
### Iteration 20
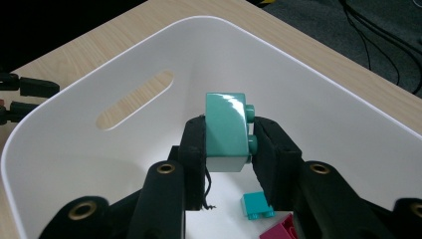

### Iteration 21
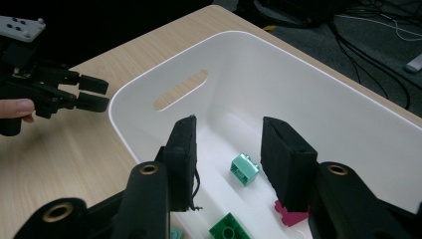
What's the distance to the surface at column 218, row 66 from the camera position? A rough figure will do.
28 centimetres
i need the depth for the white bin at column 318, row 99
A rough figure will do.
23 centimetres
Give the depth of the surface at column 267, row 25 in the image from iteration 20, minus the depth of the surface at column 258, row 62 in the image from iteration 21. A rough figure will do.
13 centimetres
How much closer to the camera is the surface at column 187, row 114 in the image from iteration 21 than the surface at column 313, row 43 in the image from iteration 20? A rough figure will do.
6 centimetres
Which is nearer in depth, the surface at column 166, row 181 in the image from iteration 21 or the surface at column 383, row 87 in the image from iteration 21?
The surface at column 166, row 181 in the image from iteration 21
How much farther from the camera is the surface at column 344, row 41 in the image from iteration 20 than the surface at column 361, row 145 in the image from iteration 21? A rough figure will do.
101 centimetres
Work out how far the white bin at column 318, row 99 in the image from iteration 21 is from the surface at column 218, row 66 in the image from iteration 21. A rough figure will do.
13 centimetres
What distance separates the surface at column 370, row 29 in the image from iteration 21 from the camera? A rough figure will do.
156 centimetres
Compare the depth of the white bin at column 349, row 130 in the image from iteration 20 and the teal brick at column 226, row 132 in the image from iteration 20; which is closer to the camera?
The teal brick
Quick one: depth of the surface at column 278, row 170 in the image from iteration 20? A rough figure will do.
8 centimetres
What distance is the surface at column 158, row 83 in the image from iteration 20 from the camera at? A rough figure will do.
34 centimetres
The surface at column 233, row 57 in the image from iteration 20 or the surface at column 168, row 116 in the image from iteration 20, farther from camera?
The surface at column 168, row 116 in the image from iteration 20
